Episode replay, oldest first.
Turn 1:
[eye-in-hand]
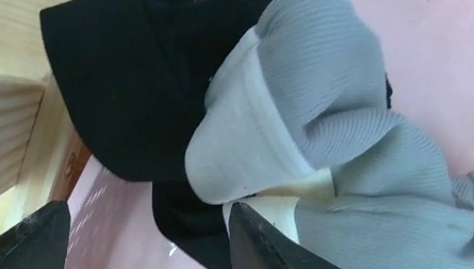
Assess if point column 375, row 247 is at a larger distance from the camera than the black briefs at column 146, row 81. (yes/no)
yes
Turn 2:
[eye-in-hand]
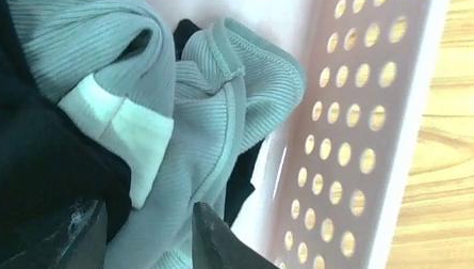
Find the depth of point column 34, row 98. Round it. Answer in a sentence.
From the viewpoint of this photo, point column 34, row 98 is 5 inches away.
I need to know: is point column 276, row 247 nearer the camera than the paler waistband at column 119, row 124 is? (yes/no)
no
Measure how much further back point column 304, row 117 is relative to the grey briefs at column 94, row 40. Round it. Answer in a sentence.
Point column 304, row 117 is more remote from the camera than the grey briefs at column 94, row 40 by 3 inches.
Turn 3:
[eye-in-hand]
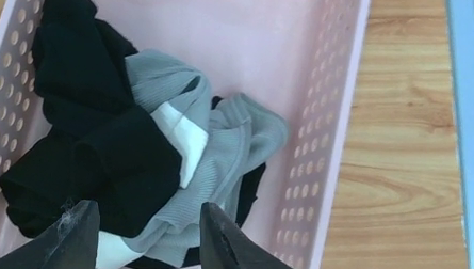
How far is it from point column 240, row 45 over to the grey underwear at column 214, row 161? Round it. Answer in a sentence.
From point column 240, row 45 to the grey underwear at column 214, row 161 it is 5 inches.
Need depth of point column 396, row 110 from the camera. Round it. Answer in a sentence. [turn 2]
Seen from the camera, point column 396, row 110 lies at a depth of 6 inches.
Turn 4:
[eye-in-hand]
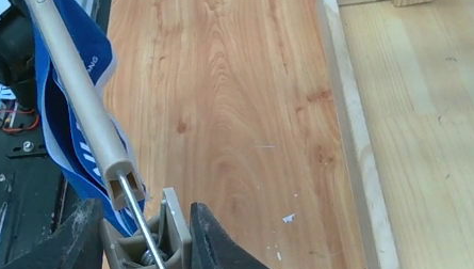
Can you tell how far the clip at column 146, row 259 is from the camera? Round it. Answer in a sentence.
The clip at column 146, row 259 is at a depth of 5 inches.
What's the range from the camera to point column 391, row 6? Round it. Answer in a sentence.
The distance from the camera to point column 391, row 6 is 25 inches.
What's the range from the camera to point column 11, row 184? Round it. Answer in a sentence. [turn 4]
Along the camera's viewing axis, point column 11, row 184 is 21 inches out.
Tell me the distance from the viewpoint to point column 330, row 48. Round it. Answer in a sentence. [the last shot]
Point column 330, row 48 sits 22 inches from the camera.
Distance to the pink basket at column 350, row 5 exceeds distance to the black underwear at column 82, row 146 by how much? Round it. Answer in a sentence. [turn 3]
Along the optical axis, the pink basket at column 350, row 5 is offset behind the black underwear at column 82, row 146 by 3 inches.
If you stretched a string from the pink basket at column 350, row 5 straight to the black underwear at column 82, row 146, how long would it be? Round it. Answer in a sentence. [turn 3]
Taking depth into account, the pink basket at column 350, row 5 and the black underwear at column 82, row 146 are 7 inches apart.
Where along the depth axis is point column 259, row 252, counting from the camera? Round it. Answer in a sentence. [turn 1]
The z-distance from the camera to point column 259, row 252 is 4 inches.
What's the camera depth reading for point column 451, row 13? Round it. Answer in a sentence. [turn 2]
From the lens, point column 451, row 13 is about 10 inches away.
